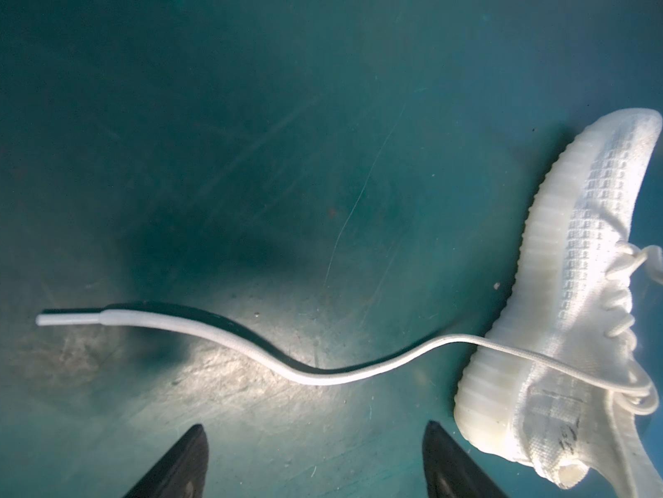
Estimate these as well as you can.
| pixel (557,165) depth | 7.8 in |
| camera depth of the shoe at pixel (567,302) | 7.0 in |
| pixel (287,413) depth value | 5.5 in |
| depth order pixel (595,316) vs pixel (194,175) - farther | pixel (595,316) |
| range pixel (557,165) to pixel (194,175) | 8.7 in |
